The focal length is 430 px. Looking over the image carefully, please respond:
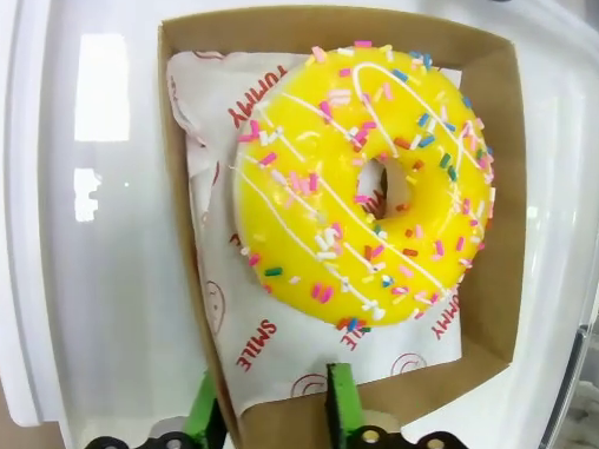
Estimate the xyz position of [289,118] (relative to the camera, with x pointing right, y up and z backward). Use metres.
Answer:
(-0.003, 0.029, -0.115)

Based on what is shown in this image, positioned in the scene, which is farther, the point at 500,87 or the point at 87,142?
the point at 500,87

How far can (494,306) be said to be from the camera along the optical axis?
171 mm

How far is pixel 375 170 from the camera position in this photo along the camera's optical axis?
15.0 cm

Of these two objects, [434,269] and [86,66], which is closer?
[86,66]

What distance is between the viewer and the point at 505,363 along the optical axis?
16.9 cm

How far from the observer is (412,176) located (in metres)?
0.138

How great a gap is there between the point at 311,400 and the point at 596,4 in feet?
0.985

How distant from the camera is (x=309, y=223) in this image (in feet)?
0.385

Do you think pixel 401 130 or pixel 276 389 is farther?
pixel 276 389

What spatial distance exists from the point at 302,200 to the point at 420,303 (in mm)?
57

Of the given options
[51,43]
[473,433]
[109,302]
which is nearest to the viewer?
[51,43]

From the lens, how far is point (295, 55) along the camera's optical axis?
0.135 meters

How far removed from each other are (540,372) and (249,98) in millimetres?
248

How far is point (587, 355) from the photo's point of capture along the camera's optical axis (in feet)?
0.745

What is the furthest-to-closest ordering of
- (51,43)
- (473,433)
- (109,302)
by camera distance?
1. (473,433)
2. (109,302)
3. (51,43)

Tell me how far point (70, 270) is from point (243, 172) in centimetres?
6.7

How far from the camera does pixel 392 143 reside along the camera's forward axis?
0.429ft

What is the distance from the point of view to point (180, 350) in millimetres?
146

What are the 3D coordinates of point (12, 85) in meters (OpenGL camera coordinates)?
(-0.079, 0.040, -0.094)

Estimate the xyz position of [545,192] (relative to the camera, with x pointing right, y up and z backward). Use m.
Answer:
(0.138, 0.020, -0.212)

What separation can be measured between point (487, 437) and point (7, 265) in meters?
0.274

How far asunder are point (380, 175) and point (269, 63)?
55mm
